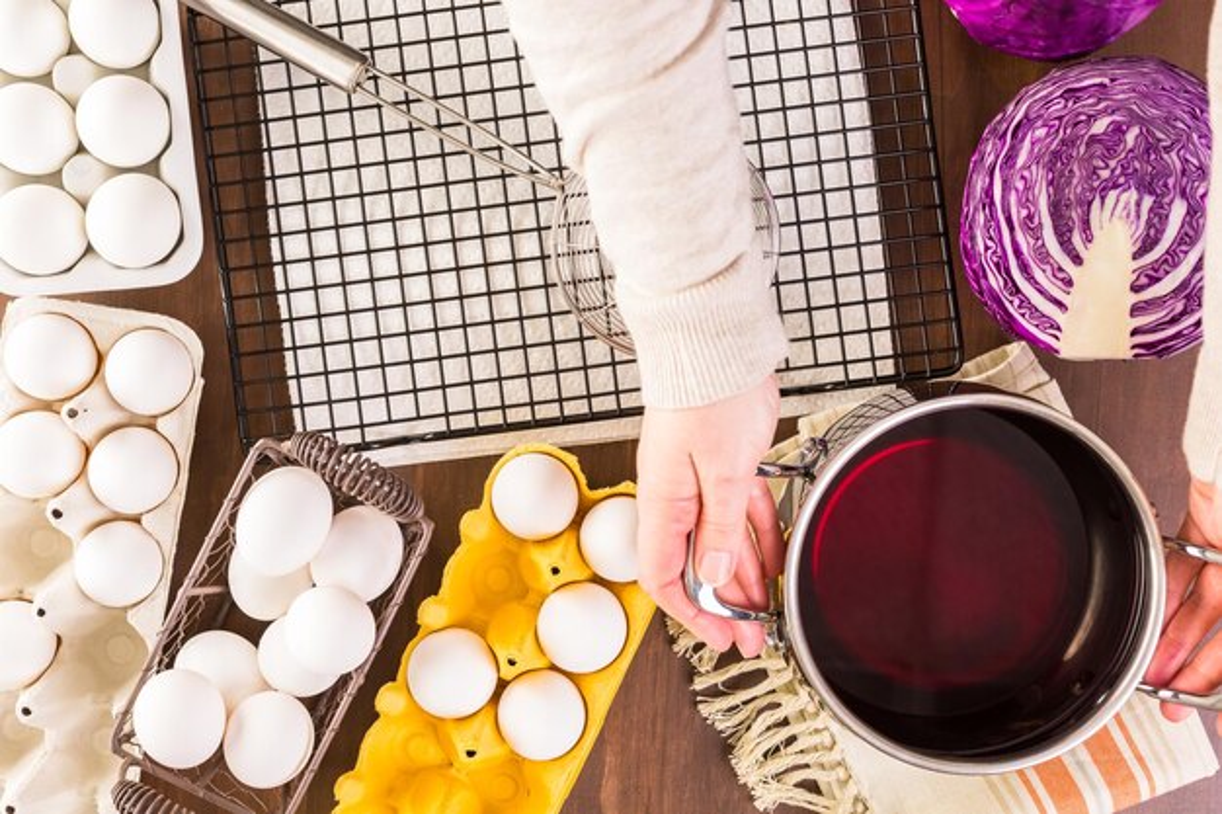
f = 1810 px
> Depth of the white egg at (284,520) from the viewer?
Options: 0.59 m | 1.54 m | 0.95 m
0.95 m
> Along the viewing direction, how far away is the red cabbage half at (1094,209)?
Options: 0.94 m | 0.25 m | 0.48 m | 0.13 m
0.94 m
> Where along the depth axis is the pot rim, counting from the camera?
Options: 0.32 m | 0.19 m | 0.85 m | 0.52 m
0.85 m
> Work out how far the spot at (971,569) is from the camera's viewpoint.
Options: 0.90 m | 1.61 m
0.90 m
> Distance of the spot at (498,375) from the lens?
Options: 1.06 m | 1.99 m
1.06 m
> Give me the depth of the spot at (293,135).
Options: 1.05 m | 0.63 m
1.05 m
